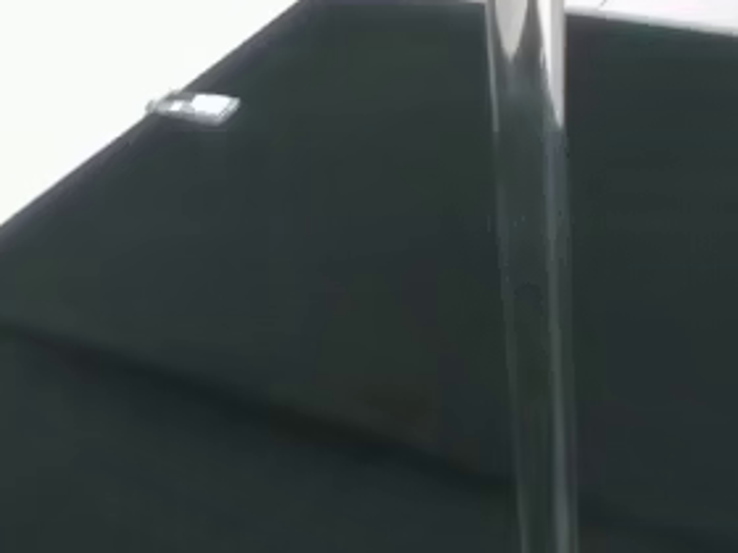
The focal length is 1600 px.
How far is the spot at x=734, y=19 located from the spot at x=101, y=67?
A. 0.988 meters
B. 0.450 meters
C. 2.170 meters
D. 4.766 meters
A

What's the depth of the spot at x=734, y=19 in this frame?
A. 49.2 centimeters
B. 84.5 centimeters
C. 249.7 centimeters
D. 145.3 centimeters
C

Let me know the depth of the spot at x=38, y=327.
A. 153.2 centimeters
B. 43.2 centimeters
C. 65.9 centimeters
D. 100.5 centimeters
C

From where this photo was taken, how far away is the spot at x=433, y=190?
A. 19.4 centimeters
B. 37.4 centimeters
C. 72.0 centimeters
C

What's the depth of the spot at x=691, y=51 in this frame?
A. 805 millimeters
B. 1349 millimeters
A

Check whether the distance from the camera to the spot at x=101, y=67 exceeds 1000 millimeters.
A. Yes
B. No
A

